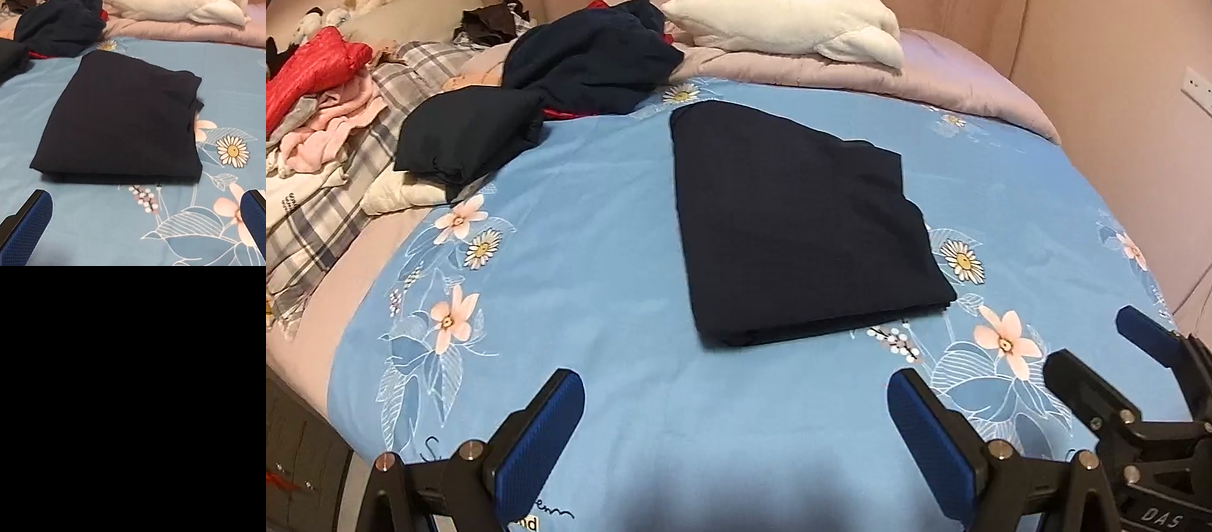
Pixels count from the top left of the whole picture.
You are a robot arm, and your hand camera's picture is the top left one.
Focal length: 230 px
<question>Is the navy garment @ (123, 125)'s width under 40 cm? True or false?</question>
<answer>True.</answer>
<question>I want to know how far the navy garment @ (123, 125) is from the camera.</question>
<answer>29.6 cm.</answer>
